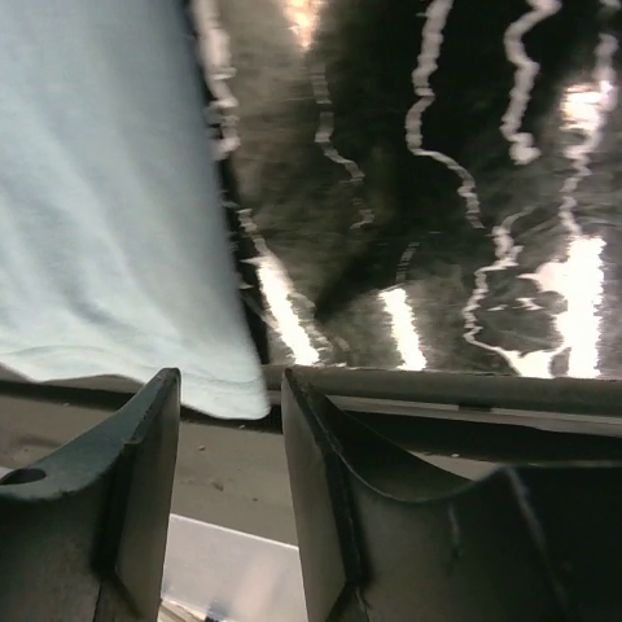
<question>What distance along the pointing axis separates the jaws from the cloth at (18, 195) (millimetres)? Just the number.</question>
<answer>43</answer>
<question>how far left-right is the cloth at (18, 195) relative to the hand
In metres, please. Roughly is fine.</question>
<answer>0.06 to the left</answer>
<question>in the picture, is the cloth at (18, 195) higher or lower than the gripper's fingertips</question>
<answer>higher</answer>
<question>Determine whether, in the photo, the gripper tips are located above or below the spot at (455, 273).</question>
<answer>below</answer>
